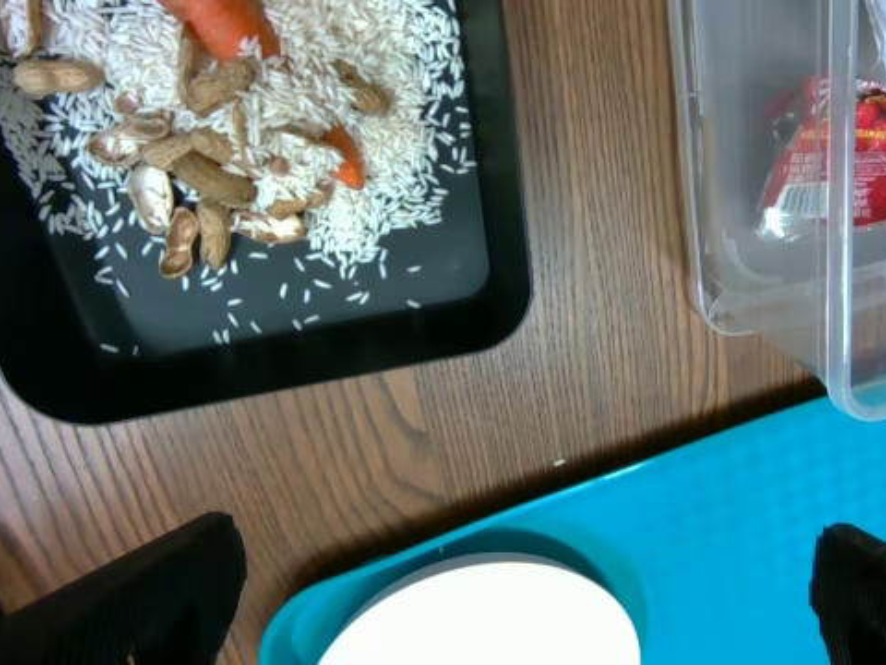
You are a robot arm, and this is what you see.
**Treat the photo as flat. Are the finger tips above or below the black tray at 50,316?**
Below

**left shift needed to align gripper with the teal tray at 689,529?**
No

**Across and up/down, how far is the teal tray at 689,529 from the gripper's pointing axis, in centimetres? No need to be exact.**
9 cm right and 18 cm down

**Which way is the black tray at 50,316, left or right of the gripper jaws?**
Left

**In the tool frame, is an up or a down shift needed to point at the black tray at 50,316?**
Down

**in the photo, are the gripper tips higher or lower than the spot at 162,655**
Higher

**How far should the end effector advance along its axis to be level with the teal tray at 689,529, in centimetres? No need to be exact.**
About 19 cm

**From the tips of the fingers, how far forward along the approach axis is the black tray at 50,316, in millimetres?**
About 134 mm

